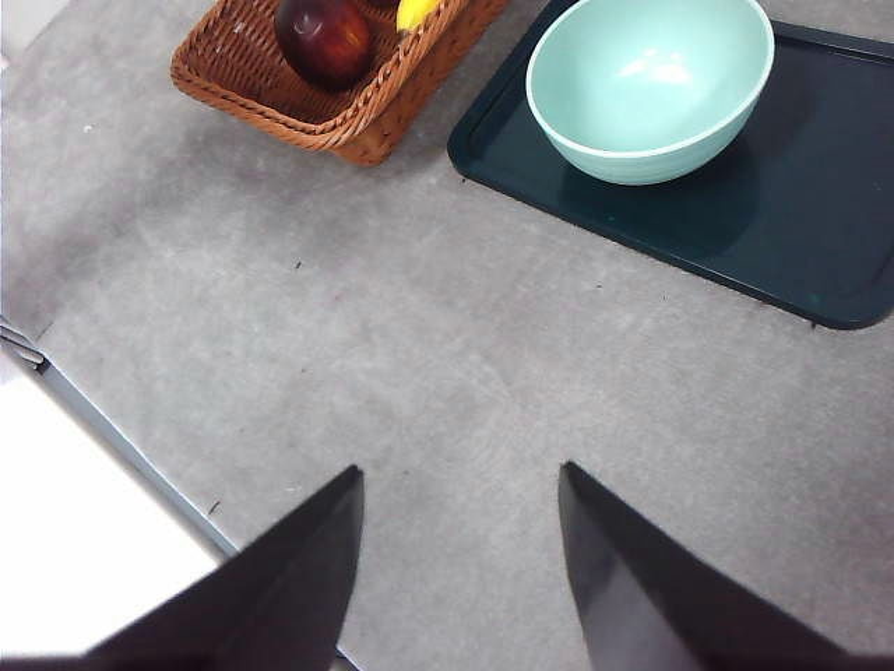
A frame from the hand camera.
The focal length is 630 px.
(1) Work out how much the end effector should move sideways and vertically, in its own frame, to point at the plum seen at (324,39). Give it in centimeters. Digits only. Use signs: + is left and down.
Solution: [8.9, -10.2]
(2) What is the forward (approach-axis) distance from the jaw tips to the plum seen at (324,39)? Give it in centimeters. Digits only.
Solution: 36.1
